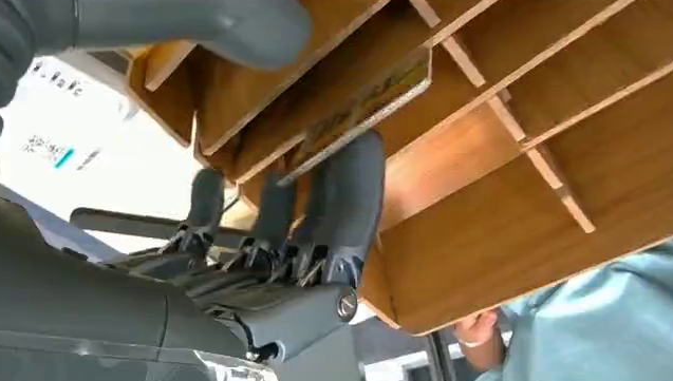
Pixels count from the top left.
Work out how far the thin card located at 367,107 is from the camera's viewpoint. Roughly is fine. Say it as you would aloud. Sixteen centimetres
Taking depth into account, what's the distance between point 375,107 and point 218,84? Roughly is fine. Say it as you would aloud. Seven centimetres
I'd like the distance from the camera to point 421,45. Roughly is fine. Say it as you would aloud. Fifteen centimetres
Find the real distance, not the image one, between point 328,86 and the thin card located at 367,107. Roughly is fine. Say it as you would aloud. Three centimetres
